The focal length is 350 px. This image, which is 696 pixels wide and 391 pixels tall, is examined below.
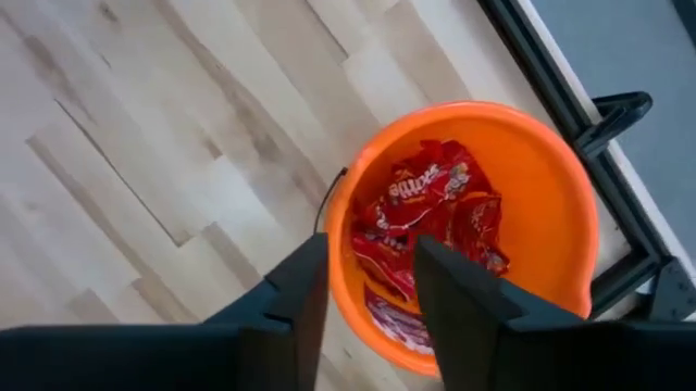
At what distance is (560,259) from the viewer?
0.756 feet

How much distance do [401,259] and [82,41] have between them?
33.1 centimetres

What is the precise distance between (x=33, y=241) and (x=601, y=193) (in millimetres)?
538

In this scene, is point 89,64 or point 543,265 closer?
point 543,265

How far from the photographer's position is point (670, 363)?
1.43 inches

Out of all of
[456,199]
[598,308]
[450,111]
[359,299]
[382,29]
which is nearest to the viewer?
[450,111]

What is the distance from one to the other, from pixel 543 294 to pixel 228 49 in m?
0.316

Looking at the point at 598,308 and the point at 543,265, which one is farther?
the point at 598,308

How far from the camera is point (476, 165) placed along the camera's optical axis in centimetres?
27.4

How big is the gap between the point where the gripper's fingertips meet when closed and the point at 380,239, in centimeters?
18.4

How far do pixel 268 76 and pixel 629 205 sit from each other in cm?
36.3

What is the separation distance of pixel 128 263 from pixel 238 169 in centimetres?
13.4

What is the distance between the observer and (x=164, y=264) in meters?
0.328

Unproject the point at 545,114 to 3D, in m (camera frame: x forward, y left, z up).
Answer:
(0.340, -0.192, 0.076)

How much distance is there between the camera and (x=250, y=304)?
0.211 feet

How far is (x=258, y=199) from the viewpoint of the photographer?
1.079ft

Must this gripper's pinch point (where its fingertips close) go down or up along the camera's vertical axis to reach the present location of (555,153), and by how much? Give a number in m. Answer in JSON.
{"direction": "up", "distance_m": 0.042}

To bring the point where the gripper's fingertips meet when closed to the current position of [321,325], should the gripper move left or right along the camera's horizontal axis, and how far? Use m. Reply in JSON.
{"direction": "left", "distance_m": 0.017}

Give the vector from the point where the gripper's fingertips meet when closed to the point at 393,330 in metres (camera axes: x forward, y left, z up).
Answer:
(0.118, -0.019, -0.070)

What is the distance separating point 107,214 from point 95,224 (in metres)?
0.014

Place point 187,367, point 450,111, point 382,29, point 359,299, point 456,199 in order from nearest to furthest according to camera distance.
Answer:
1. point 187,367
2. point 450,111
3. point 359,299
4. point 456,199
5. point 382,29

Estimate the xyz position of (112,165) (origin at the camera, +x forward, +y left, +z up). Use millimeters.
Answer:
(316, 210, 25)

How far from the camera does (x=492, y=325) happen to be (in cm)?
6.4

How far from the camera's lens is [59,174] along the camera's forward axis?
0.313 metres

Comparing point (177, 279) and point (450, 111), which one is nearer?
point (450, 111)

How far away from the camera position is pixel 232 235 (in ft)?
1.084

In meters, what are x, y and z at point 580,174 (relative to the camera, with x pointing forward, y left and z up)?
(0.208, -0.139, 0.011)
